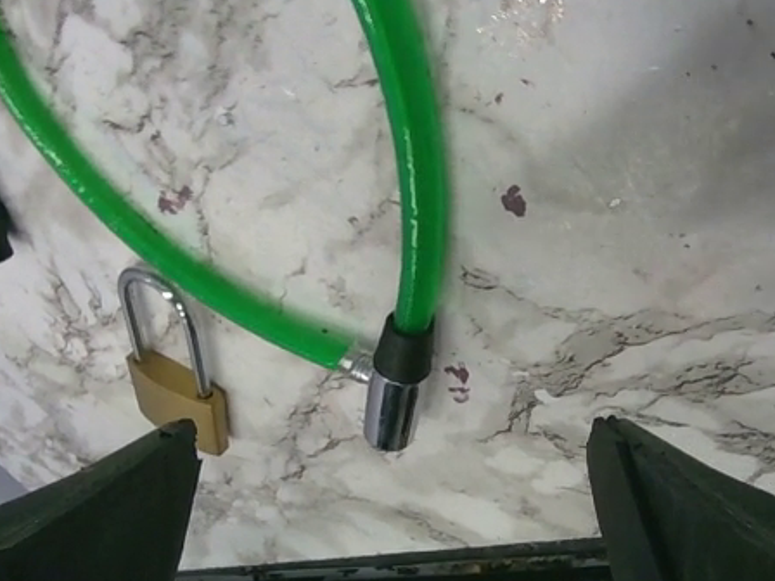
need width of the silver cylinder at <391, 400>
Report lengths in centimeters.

Somewhere near 1.9 centimeters.

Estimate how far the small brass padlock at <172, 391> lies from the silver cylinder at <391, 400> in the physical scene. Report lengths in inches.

Just about 5.8 inches.

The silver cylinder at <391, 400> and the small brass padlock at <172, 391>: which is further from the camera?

The small brass padlock lies farther out.

